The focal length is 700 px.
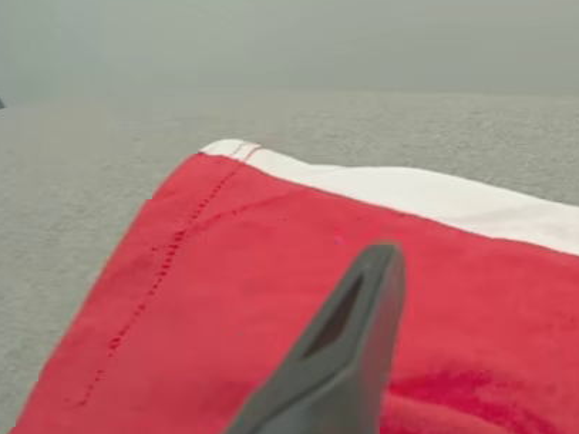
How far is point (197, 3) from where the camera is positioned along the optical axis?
88.7 centimetres

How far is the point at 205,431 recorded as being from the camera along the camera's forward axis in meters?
0.182

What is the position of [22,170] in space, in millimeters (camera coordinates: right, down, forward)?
(-157, -29, 501)

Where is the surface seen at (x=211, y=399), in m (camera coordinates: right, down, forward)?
(-0.018, 0.044, 0.186)

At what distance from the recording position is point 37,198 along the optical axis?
1.477 ft

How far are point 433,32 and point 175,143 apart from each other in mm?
363

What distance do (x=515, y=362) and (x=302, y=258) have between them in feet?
0.235

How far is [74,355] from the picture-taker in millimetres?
220

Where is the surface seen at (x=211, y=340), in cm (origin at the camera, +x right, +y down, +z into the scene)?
(-1.9, 3.2, 19.7)

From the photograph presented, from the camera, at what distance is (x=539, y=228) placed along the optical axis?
0.645ft

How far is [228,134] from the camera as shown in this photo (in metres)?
0.448

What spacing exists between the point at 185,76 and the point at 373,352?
91.4 cm

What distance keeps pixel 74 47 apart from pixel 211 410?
3.160 feet

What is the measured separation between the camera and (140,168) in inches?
17.33

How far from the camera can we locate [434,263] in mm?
197

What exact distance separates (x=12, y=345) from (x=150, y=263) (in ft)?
0.440

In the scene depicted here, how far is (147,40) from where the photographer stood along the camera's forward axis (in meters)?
0.979
